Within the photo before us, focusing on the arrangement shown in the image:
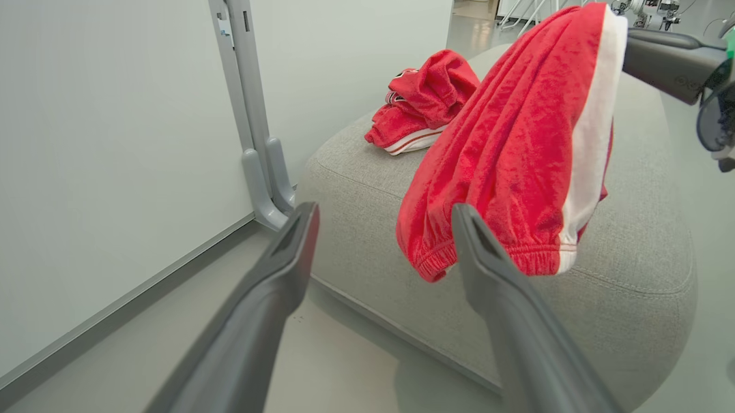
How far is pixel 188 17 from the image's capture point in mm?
533

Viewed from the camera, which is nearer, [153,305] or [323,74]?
[153,305]

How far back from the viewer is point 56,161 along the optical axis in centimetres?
45.9

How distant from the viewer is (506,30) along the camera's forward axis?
3533mm

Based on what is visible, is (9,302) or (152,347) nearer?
(9,302)

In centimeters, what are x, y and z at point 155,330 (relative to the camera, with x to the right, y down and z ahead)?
(-40.2, 23.6, 63.6)

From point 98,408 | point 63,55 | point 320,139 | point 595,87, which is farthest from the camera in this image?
point 320,139

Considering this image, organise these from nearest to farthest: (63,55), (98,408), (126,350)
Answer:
(63,55)
(98,408)
(126,350)

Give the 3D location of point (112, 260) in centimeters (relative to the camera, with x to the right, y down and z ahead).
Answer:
(-43.9, 9.4, 57.5)

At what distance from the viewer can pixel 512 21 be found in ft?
11.913

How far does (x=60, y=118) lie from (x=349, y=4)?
2.189ft

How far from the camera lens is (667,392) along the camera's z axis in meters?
0.561

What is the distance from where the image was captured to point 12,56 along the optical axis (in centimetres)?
38.0

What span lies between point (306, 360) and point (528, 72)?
1.917 feet

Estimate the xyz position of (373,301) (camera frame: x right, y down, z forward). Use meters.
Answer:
(0.011, 0.152, 0.538)

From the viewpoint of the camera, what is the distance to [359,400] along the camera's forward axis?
0.553m

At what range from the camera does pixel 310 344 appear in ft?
2.060

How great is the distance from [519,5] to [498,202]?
4.157 metres

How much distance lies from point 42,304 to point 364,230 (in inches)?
20.15

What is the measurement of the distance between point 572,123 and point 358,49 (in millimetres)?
853

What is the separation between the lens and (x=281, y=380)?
57.3cm

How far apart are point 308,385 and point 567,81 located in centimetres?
58.0

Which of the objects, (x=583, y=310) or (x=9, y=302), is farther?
(x=9, y=302)
